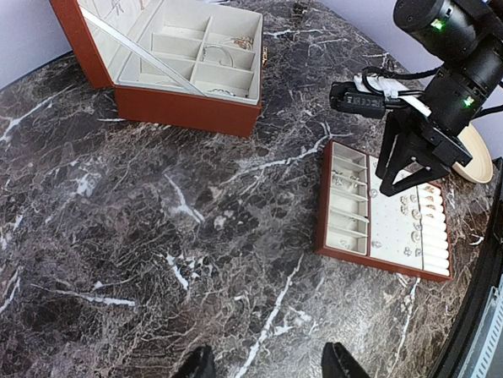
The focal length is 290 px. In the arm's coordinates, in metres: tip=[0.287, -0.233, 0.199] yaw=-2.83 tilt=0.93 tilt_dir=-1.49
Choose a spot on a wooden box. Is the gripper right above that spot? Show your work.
Wooden box: at (397, 232)
Spot straight below the gripper: (211, 346)
Offset right in the image: about 0.222 m
Offset up in the image: about 0.128 m
Image right, in the arm's axes = (cos(yaw), sin(yaw)) = (cos(-2.83), sin(-2.83)) = (-0.952, -0.307)
Image up, in the arm's axes = (-sin(yaw), cos(yaw)) = (0.307, -0.952)
Move = offset right * image right + offset up * image up = 0.222 * (-0.952, -0.307) + 0.128 * (0.307, -0.952) = (-0.172, -0.190) m
New position = tip + move = (0.287, -0.233) + (-0.172, -0.190) = (0.115, -0.423) m
Length of the move = sqrt((-0.172)^2 + (-0.190)^2) = 0.256 m
Lined up (within 0.02 m)? 0.256 >= 0.02, so no
